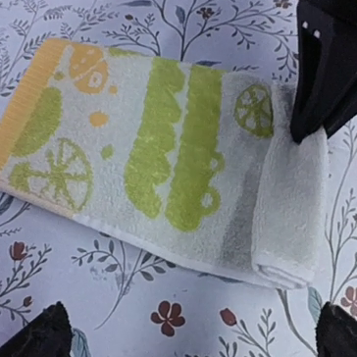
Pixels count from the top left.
in-plane offset from the tool axis to the towel at (138, 152): 0.032 m to the left and 0.008 m up
remaining stroke from fingertips to the towel at (138, 152): 0.109 m
